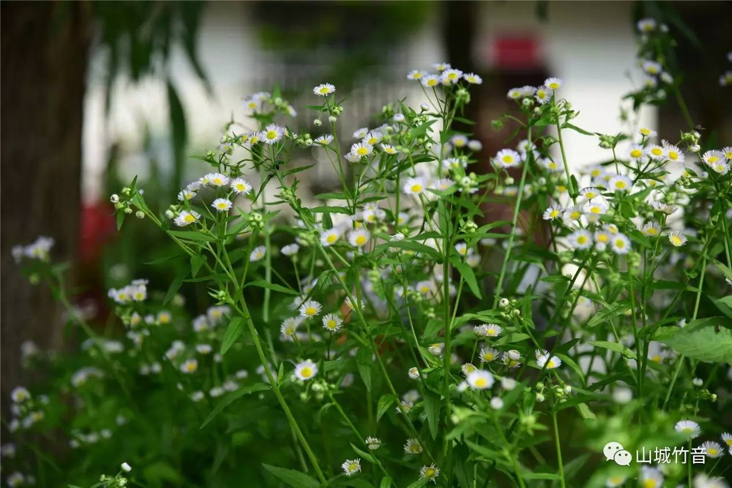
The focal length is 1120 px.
- distance from camera to the green leaf located at (x=232, y=399)?
- About 32.1 inches.
